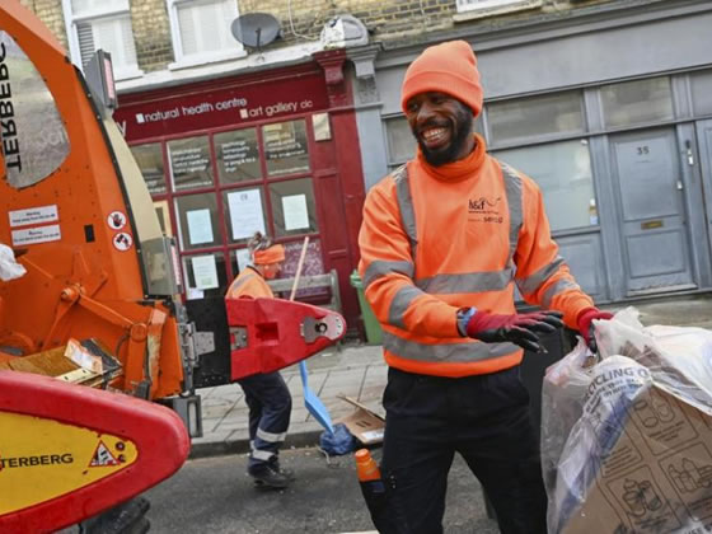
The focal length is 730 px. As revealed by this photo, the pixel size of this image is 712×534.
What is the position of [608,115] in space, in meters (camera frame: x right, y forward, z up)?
(3.21, 9.36, 1.93)

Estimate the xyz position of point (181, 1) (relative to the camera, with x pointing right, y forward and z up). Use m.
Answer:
(-2.38, 9.89, 3.61)

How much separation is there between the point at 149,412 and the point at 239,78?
802 centimetres

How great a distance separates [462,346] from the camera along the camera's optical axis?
7.51 feet

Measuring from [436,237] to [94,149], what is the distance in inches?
67.9

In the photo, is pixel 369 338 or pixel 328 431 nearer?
pixel 328 431

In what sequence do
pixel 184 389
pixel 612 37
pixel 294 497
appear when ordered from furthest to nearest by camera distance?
pixel 612 37 > pixel 294 497 > pixel 184 389

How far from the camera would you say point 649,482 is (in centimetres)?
176

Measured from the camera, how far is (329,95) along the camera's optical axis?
9.42m

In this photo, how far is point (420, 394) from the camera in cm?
233

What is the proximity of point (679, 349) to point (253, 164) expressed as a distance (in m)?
8.41

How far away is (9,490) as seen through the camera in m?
2.09

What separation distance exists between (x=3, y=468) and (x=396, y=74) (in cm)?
809

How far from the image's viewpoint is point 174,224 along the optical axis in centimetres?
1011

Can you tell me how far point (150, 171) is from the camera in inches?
398

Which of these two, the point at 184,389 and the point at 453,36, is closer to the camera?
the point at 184,389

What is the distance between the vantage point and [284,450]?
577cm

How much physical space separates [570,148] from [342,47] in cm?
320

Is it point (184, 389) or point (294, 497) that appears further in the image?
point (294, 497)

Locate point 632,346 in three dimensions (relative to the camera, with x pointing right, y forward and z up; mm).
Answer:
(723, 1925, -208)

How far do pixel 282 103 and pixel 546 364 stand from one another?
6819 mm

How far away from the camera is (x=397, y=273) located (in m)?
2.25

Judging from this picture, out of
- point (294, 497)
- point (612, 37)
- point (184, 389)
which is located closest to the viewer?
point (184, 389)
